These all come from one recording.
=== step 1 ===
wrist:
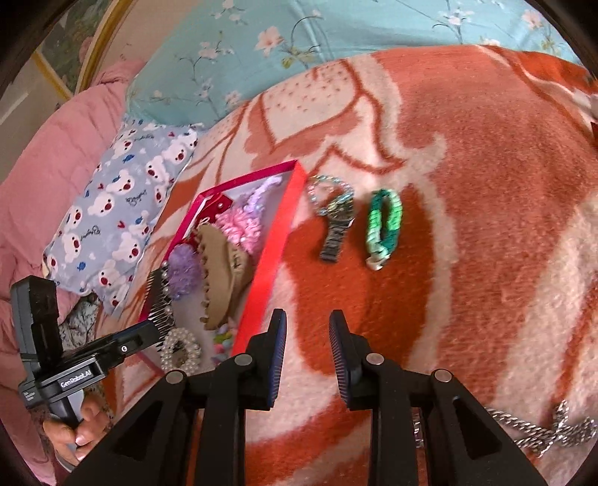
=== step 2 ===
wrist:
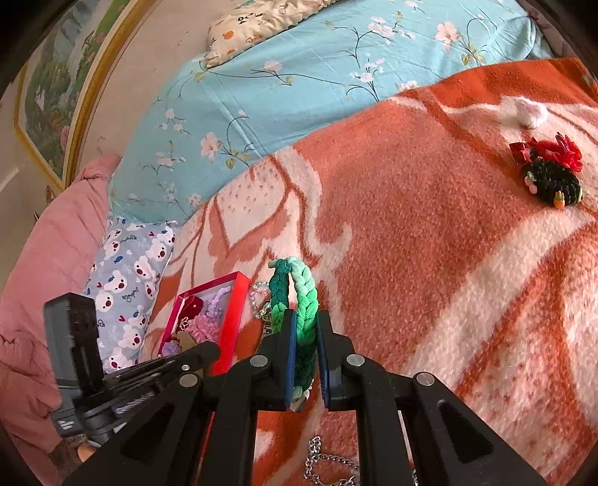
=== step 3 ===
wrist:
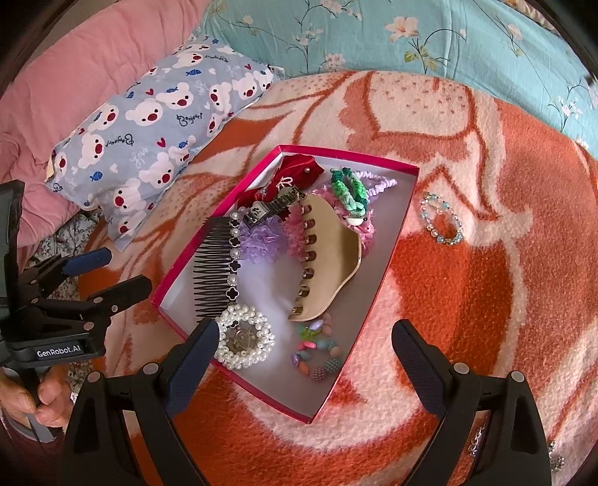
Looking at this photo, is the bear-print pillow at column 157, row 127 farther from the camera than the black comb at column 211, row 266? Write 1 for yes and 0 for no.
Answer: 1
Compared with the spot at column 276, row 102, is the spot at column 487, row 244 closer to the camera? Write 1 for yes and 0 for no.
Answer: 1
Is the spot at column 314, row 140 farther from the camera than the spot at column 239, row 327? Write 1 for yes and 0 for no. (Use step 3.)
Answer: 1
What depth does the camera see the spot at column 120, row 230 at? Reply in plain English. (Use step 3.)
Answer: About 34.0 centimetres.
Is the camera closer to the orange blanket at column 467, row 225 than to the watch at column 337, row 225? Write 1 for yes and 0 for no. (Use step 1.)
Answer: 1
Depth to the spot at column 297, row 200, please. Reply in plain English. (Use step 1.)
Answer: 26.3 centimetres, roughly.
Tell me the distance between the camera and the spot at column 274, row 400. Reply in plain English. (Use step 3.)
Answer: Around 15.9 centimetres.
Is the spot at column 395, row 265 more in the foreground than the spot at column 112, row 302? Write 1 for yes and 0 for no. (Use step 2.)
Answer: 1
